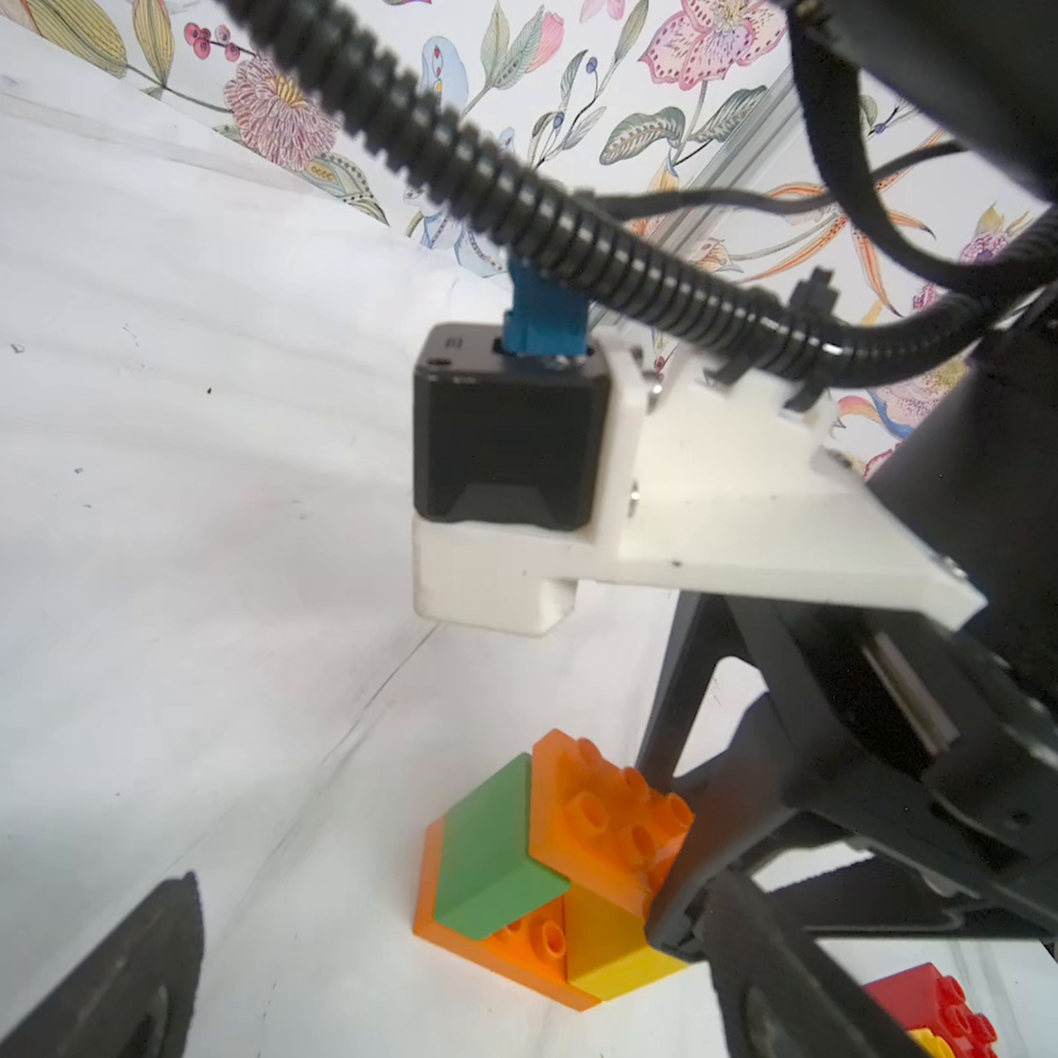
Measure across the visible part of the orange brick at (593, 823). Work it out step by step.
Physical size ≈ 2.9 cm
Edge pixels: (566, 875), (622, 769)
Apparent size = √((622 - 566)² + (875 - 769)²) = 120 px
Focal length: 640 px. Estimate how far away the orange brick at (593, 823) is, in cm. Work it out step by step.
Depth = focal length · physical size / apparent size = 640 · 2.9 / 120 = 15.5 cm
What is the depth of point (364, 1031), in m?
0.154
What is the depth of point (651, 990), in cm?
21.6
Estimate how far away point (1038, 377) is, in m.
0.098
